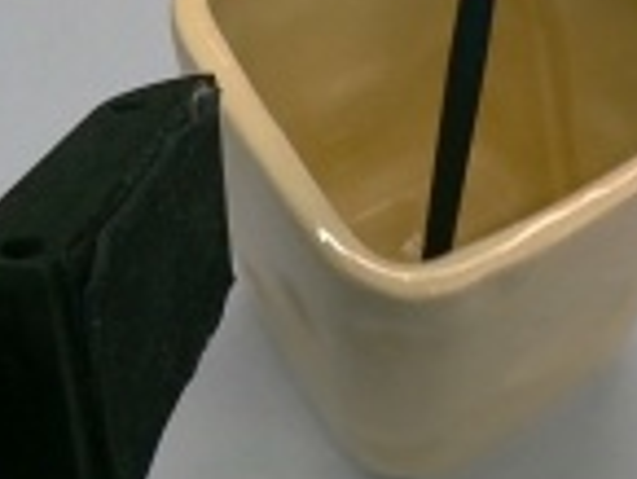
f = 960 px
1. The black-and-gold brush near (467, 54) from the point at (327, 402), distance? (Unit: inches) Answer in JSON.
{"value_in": 3.3}
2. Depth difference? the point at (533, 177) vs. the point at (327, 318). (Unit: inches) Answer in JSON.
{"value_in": 3.0}
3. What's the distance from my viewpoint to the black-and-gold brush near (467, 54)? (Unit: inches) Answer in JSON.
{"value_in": 7.5}
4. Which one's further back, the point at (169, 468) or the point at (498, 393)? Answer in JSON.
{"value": "point at (169, 468)"}
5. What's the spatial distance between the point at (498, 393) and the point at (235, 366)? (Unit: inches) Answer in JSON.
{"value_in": 3.2}
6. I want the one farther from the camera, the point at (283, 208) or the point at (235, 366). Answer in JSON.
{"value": "point at (235, 366)"}
